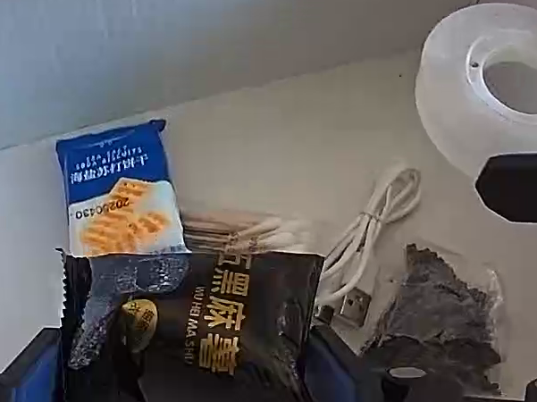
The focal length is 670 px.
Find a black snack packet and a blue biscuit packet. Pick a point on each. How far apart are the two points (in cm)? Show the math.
Black snack packet: pixel (180, 335), depth ≈ 12.1 cm
Blue biscuit packet: pixel (120, 194), depth ≈ 23.6 cm
Gap across the image ≈ 3.2 cm
Depth gap = 23.6 - 12.1 = 11.5 cm
Total distance = sqrt(gap across the image^2 + depth gap^2) = sqrt(3.2^2 + 11.5^2) = 11.9 cm
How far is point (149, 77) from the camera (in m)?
0.28
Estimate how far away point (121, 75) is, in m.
0.27
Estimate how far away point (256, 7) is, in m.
0.26
